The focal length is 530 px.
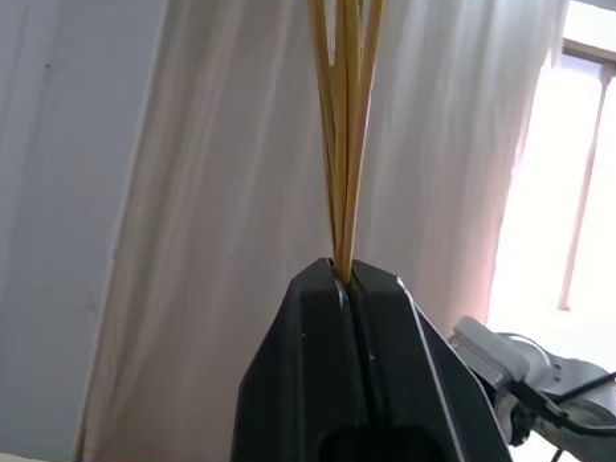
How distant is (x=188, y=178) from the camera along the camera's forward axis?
1259 mm

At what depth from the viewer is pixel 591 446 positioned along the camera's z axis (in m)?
0.386

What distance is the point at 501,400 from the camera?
378 millimetres

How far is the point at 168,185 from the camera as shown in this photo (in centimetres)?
124.8

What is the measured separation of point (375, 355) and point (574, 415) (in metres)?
0.389

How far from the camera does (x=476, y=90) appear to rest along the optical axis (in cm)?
141.5

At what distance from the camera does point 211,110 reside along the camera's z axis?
1.267 meters

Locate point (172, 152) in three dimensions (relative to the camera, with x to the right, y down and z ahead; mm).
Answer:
(-325, -188, 1249)

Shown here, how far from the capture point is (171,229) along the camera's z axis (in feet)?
4.110

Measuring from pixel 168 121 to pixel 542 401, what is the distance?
1.072 m

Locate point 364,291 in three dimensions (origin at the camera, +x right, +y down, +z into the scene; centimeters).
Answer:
(0.8, 0.9, 7.8)

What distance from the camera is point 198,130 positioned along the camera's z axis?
1.261 m

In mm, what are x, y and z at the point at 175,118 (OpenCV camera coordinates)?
(-318, -270, 1247)

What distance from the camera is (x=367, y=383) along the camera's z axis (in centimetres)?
6.5
